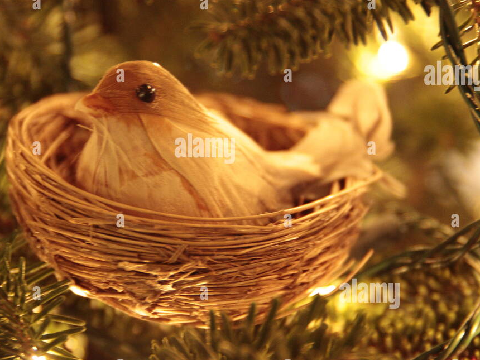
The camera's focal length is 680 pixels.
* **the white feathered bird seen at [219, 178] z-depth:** 19 cm.
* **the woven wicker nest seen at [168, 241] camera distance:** 18 cm.
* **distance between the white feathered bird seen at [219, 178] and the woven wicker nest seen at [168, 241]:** 3 cm.
